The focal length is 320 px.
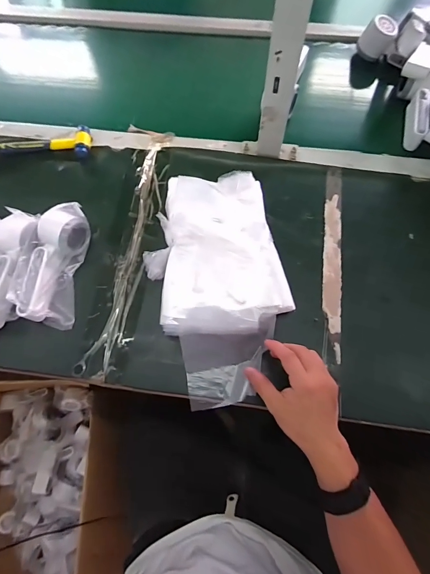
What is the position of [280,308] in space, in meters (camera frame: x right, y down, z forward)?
(0.090, 0.030, 0.445)

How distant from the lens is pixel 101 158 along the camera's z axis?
579 millimetres

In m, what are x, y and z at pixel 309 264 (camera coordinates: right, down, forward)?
(0.147, -0.036, 0.504)

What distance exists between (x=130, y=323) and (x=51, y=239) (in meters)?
0.17

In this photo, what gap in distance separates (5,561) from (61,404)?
41.9 cm

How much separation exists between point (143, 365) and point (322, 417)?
244 millimetres

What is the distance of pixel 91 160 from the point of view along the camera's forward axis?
57.6 cm

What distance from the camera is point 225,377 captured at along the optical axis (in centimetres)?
44.7

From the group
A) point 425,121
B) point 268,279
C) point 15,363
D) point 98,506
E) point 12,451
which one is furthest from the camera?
point 12,451

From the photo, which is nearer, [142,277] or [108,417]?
[142,277]

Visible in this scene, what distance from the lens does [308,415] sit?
384 millimetres

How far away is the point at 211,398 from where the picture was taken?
439mm

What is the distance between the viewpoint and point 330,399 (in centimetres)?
39.2

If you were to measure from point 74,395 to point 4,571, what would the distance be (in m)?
0.47

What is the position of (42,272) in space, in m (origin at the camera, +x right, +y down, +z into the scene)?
(-0.246, -0.021, 0.461)

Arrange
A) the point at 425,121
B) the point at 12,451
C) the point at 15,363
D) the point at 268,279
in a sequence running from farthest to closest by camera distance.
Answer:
1. the point at 12,451
2. the point at 425,121
3. the point at 15,363
4. the point at 268,279

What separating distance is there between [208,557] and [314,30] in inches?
38.67

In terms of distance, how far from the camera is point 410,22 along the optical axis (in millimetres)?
593

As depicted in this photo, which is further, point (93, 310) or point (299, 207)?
point (299, 207)

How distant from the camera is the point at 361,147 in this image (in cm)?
74.4

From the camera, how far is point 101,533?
2.023 feet

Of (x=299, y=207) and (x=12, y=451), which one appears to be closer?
(x=299, y=207)

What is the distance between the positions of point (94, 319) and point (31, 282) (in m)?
0.10
